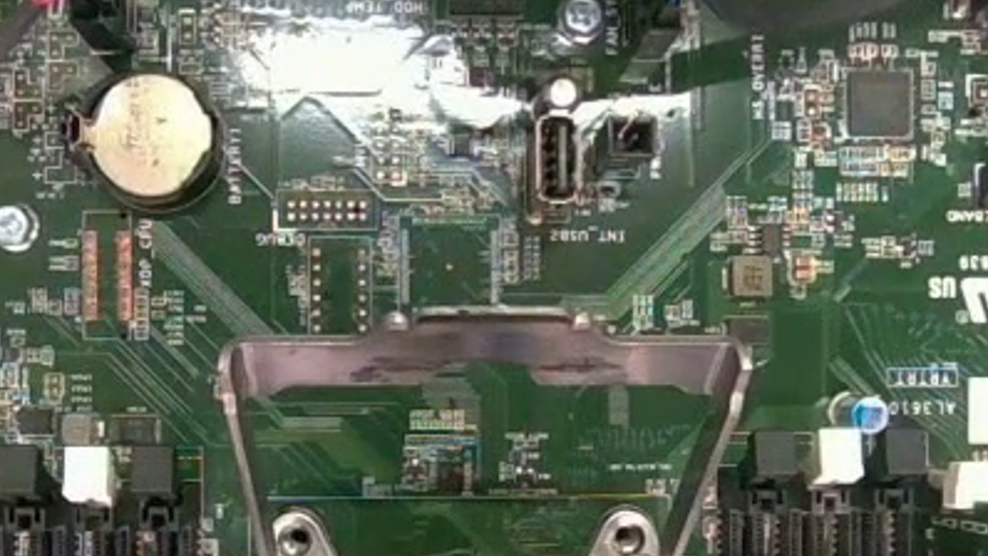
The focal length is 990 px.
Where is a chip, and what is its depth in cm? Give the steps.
Location: (877, 93)
Edge pixels: (880, 70), (880, 137)
Apparent size = 137 - 70 = 67 px
Actual size ≈ 1.2 cm
Distance = focal length × actual size / apparent size = 990 × 1.2 / 67 = 17.7 cm
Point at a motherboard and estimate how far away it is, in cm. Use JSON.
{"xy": [363, 299], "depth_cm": 16.8}
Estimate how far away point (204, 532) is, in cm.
16.7
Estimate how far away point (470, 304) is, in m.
0.168
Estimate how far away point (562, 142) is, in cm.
15.6
